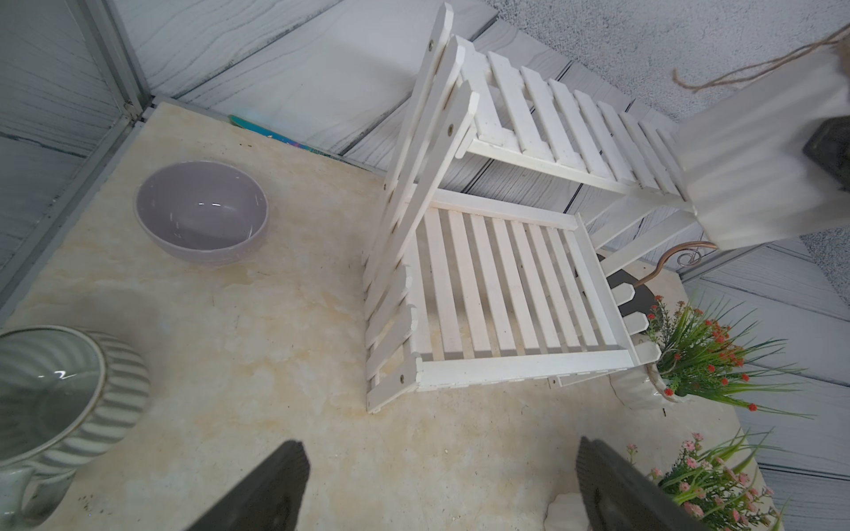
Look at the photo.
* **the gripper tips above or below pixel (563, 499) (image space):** above
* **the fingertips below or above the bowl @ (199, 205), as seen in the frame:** below
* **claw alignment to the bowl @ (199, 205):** left by 10.8 inches / up by 0.1 inches
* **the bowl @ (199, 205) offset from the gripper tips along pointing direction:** 11.2 inches
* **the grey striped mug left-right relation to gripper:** left
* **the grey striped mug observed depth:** 8.7 inches
